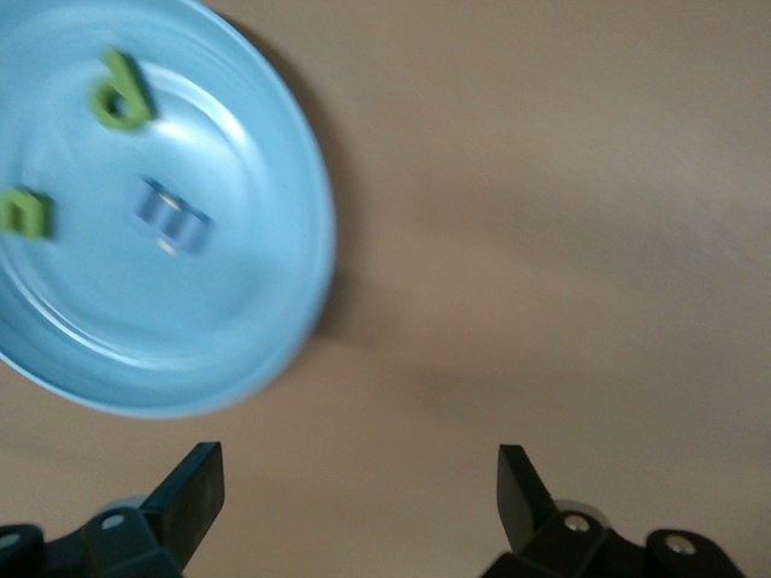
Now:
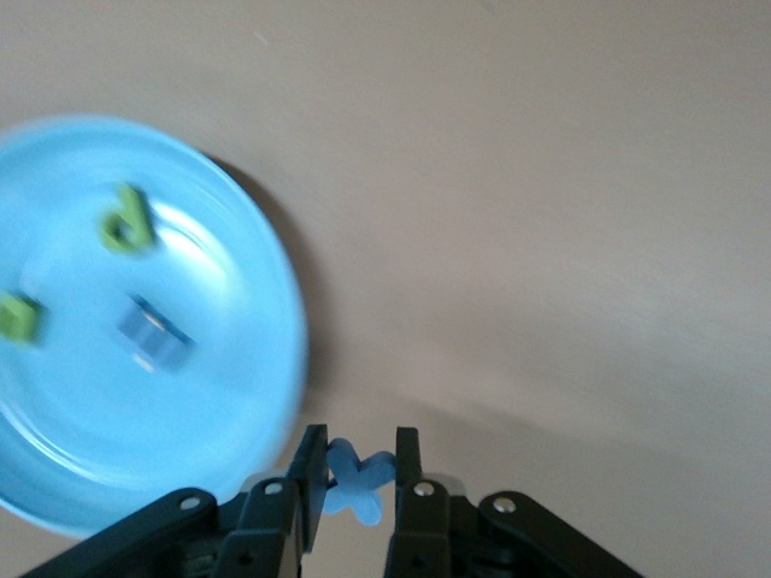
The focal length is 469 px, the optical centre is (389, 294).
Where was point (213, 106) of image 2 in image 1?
out of view
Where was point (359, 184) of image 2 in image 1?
[373, 30]
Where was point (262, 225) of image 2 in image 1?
[273, 83]
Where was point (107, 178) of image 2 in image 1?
[89, 42]
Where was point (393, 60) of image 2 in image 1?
out of view
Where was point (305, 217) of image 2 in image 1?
[316, 73]
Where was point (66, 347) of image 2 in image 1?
[82, 237]
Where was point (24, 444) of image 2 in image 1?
[62, 336]
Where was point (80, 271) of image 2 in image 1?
[80, 155]
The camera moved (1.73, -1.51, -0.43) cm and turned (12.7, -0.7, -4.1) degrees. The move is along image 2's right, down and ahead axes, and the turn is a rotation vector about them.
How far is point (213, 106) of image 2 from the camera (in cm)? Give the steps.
Same point in image 1: out of view, so can't triangulate
Depth by eye ≈ 23.3 cm
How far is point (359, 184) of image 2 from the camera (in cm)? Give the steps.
Same point in image 1: (373, 30)
Lens distortion: small
Without the rotation = (373, 30) rotated by (-12.7, 0.7, 4.1) degrees = (394, 153)
Shift in x = 394 − 359 = 35 px
Pixels from centre = 394 − 389 = 5 px
Depth = (focal length × move right − pixels from centre × move ahead) ÷ shift = (469 × 1.73 − 5 × (-0.43)) ÷ 35 = (811.37 − (-2.15)) ÷ 35 = 813.52 ÷ 35 = 23.2 cm
